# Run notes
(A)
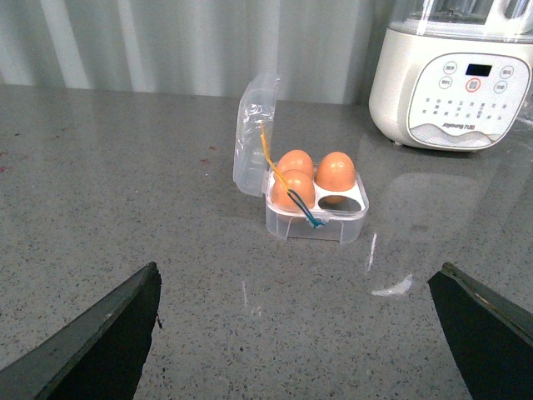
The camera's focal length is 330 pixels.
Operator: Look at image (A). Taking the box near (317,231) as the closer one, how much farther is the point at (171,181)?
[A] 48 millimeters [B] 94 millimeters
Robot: B
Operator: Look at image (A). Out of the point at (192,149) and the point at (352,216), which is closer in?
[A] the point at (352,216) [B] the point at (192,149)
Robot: A
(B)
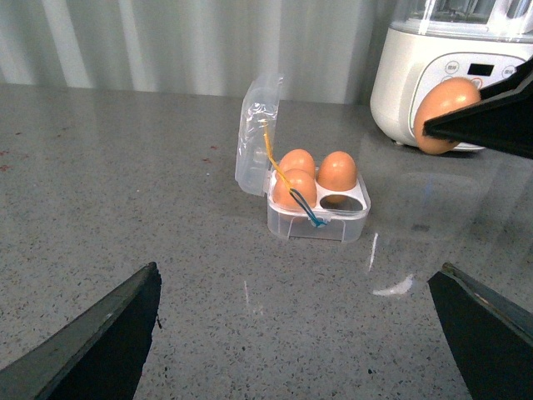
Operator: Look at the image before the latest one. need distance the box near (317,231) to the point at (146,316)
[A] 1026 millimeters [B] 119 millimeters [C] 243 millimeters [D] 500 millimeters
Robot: C
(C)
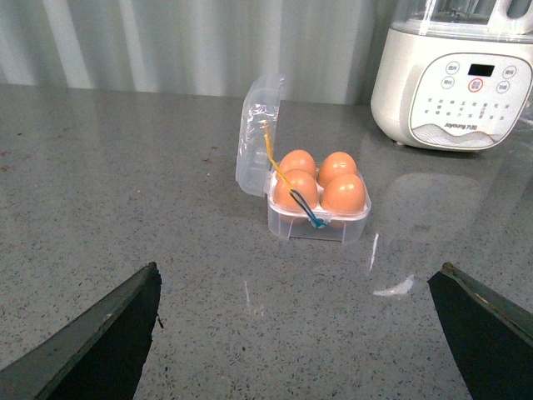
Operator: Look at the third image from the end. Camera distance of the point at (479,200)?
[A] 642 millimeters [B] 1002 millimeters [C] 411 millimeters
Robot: C
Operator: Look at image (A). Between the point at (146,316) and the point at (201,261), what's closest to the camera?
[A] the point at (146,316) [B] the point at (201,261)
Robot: A
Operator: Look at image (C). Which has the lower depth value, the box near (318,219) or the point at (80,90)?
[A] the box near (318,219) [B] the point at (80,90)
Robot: A
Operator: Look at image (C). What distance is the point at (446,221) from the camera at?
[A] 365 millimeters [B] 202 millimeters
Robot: A
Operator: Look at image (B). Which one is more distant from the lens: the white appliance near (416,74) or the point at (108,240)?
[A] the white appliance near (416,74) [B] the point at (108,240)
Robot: A
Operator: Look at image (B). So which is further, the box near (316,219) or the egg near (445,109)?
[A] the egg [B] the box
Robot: B
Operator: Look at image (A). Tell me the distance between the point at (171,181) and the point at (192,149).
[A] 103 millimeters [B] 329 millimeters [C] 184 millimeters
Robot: A
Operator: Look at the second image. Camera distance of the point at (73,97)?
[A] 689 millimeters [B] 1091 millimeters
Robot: A
